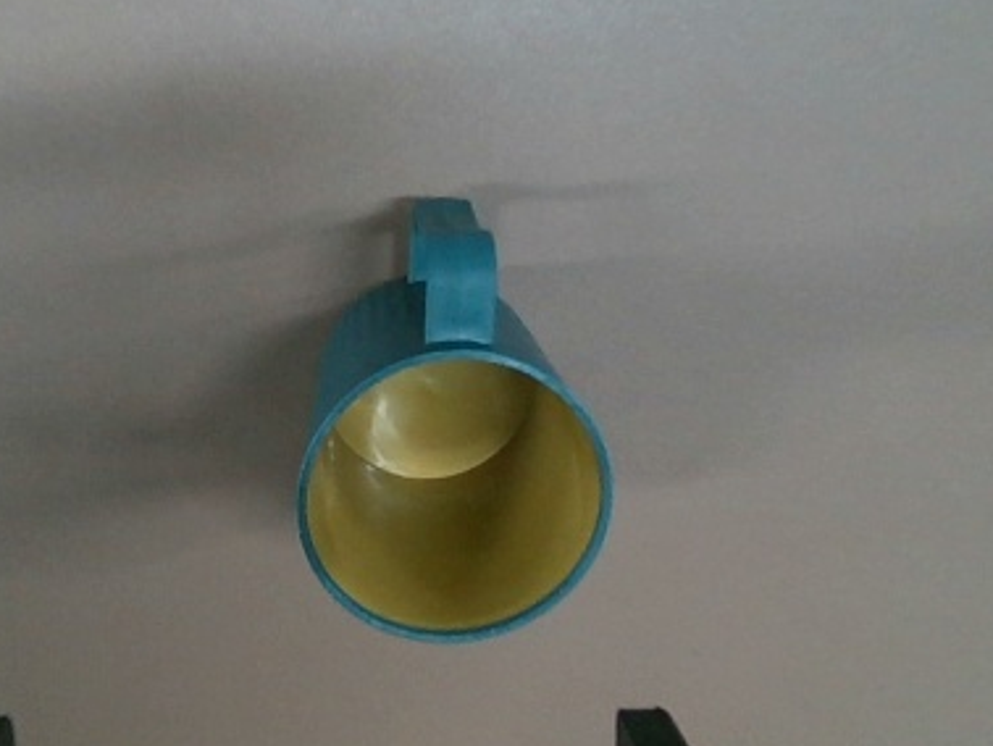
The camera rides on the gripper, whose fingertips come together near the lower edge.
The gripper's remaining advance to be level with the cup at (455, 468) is 7.4 inches.
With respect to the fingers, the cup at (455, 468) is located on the right.
